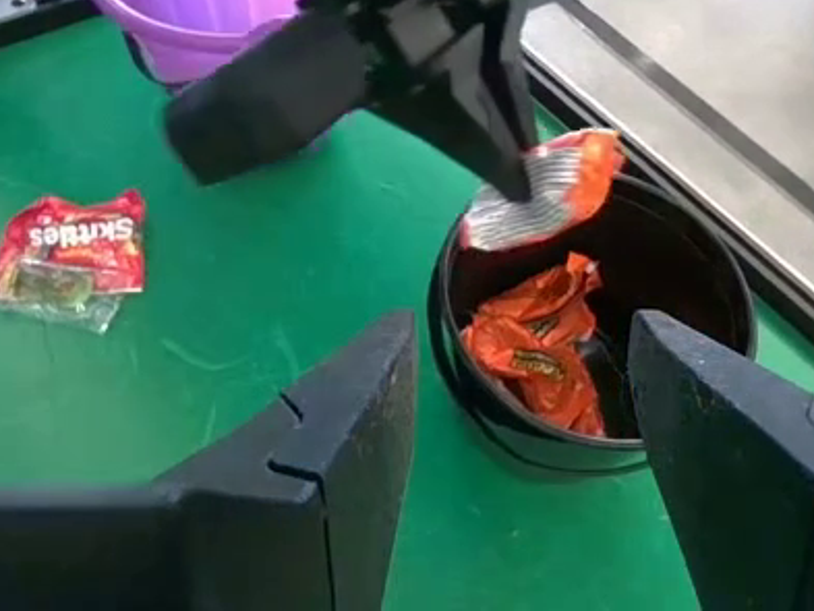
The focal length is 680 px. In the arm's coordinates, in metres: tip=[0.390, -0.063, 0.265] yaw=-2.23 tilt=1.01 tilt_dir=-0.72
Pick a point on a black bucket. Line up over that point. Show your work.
Black bucket: at (672, 272)
Where the gripper would land: (450, 607)
Error right in the picture ≈ 0.111 m
Error up in the picture ≈ 0.149 m
Picture right, in the arm's axes = (cos(yaw), sin(yaw)) = (cos(-2.23), sin(-2.23)) = (-0.612, -0.790)
Picture up, in the arm's axes = (-sin(yaw), cos(yaw)) = (0.790, -0.612)
Move = error right × picture right + error up × picture up = 0.111 × (-0.612, -0.790) + 0.149 × (0.790, -0.612) = (0.050, -0.179) m
New position = tip + move = (0.390, -0.063) + (0.050, -0.179) = (0.440, -0.242) m
Distance to move = √(0.050² + (-0.179)²) = 0.186 m
Lined up already (within 0.02 m)? 0.186 ≥ 0.02, so no
